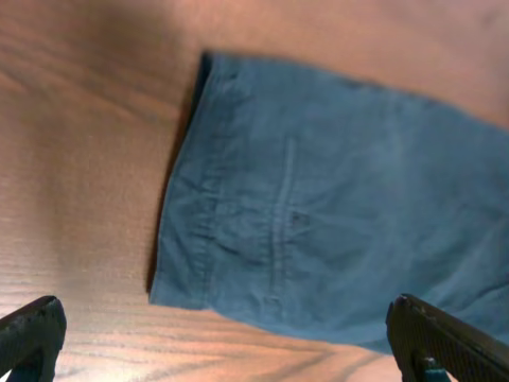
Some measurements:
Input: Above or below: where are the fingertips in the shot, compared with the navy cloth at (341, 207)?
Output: Below.
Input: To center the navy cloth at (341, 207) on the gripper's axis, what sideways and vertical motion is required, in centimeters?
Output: Right by 11.3 cm, down by 9.0 cm.
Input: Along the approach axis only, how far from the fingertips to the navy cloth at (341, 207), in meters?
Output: 0.226 m.
